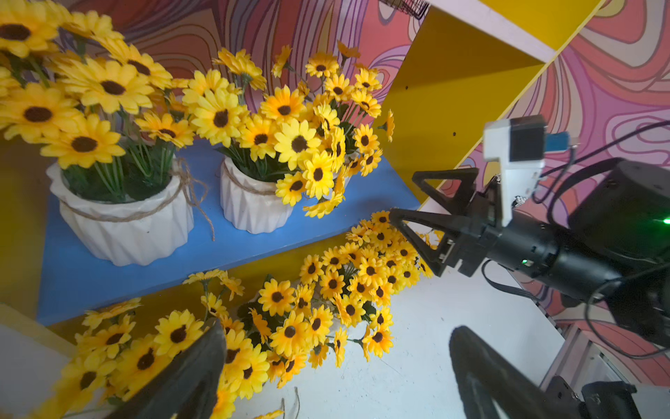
3D distance between the white pot near (257, 213) and the sunflower near (277, 299):
9.0 cm
the blue board depth estimate:
20.3 cm
the sunflower near (277, 299) width (real):
3.7 cm
the white pot near (257, 213) z-depth:
26.1 cm
viewer distance to the sunflower near (277, 299):
25.1 cm
